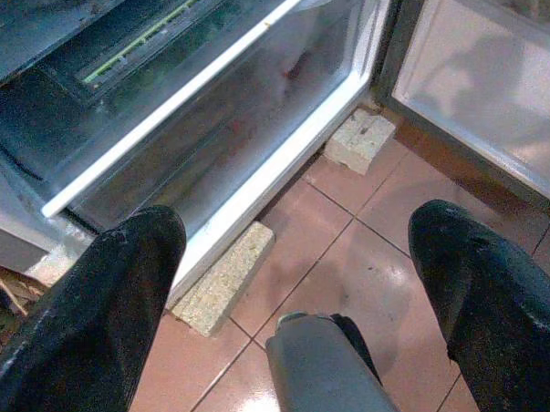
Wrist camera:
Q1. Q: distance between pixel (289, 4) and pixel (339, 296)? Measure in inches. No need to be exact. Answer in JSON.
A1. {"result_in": 19}

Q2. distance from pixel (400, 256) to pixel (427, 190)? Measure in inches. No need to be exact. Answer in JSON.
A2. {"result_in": 6}

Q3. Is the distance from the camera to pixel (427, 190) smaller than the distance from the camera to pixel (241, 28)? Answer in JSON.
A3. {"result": false}

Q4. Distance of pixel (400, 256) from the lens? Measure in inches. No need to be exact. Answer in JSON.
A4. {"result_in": 27}

